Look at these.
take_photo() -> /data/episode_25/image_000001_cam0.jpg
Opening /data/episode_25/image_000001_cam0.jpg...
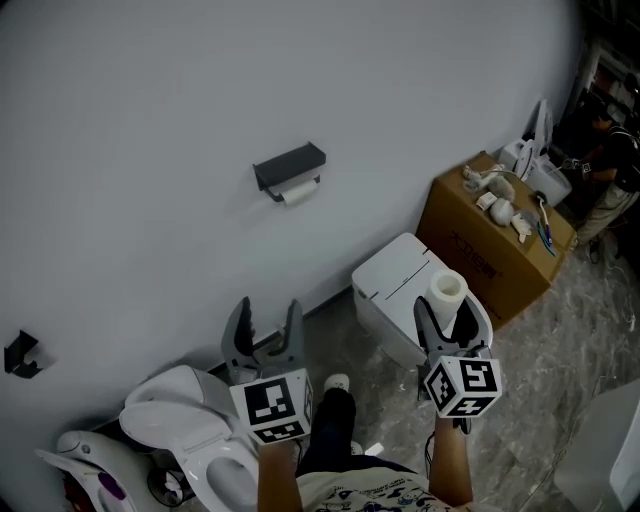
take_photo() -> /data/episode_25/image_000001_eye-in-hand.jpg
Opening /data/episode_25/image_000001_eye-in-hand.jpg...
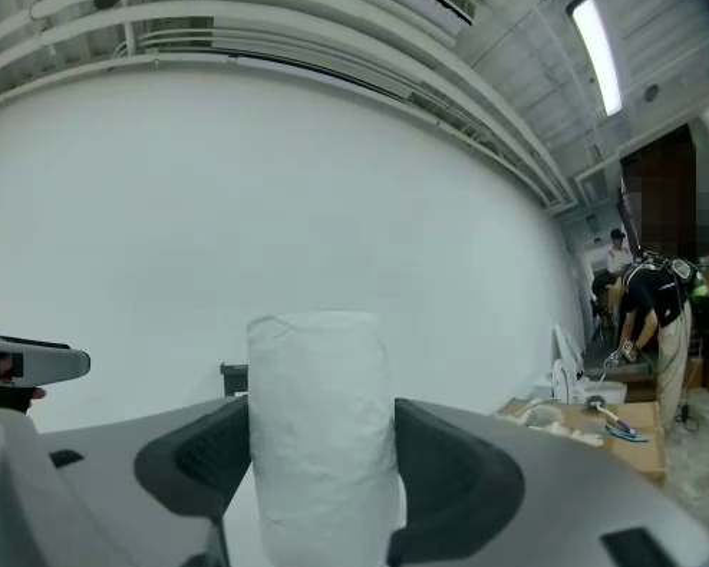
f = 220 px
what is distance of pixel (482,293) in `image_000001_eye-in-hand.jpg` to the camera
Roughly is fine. 113 centimeters
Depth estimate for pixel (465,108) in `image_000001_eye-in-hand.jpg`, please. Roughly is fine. 119 centimeters
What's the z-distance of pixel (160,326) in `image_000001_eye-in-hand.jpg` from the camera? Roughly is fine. 43 centimeters
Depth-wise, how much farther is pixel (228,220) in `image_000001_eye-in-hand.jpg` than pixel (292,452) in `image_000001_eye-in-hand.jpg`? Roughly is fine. 53 centimeters
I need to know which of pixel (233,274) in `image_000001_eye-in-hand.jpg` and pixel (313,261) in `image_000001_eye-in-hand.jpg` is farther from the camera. pixel (313,261) in `image_000001_eye-in-hand.jpg`
